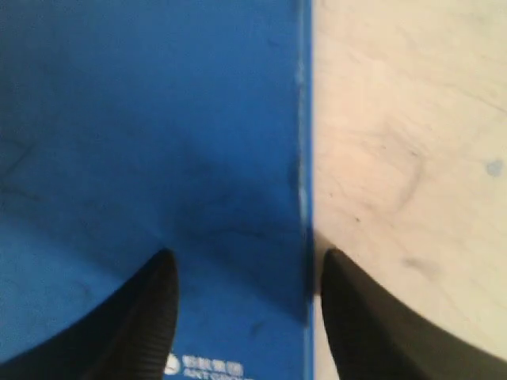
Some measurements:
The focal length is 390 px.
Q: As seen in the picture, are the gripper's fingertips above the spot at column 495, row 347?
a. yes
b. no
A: a
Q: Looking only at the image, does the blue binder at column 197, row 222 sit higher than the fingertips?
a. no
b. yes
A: b
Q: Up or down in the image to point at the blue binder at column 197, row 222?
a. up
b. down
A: a
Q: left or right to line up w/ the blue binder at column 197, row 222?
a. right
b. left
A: b
